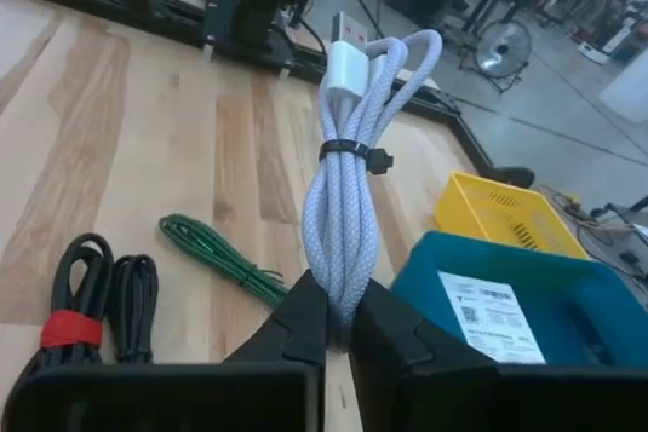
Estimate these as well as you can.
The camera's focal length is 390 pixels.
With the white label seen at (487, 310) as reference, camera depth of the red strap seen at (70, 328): closer.
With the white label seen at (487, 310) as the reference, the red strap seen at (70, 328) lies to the left in the picture.
